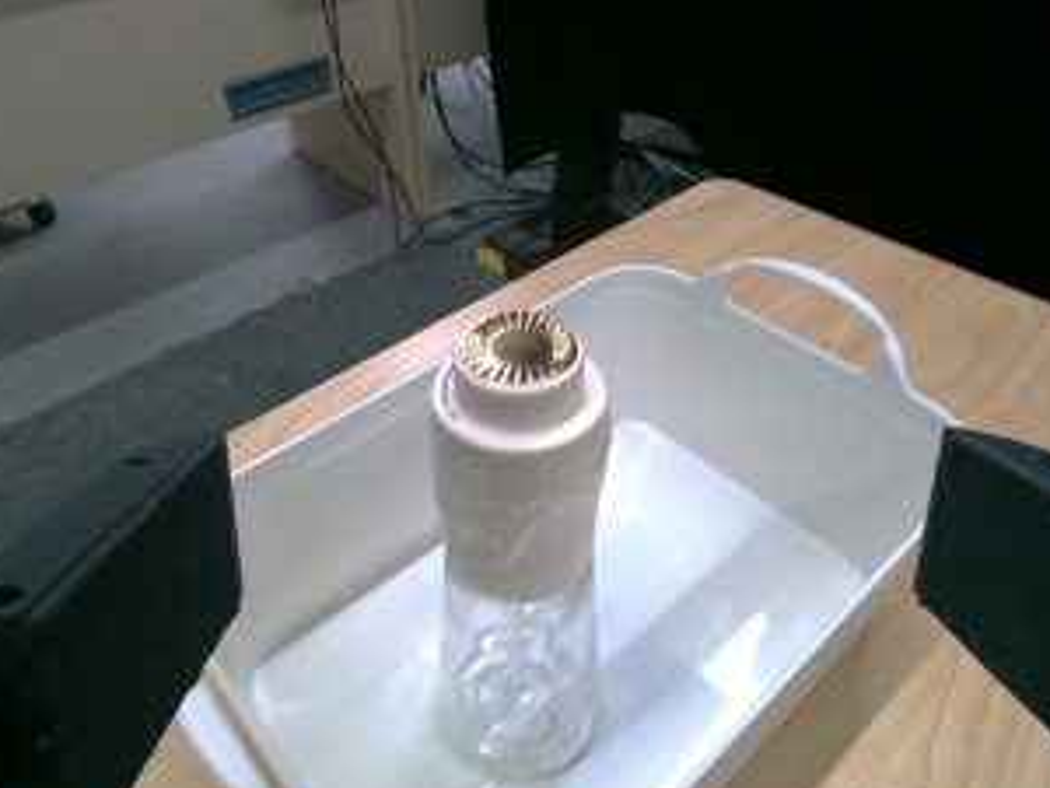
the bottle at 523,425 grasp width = 1.6 inches.
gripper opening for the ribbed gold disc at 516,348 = 1.1 inches.
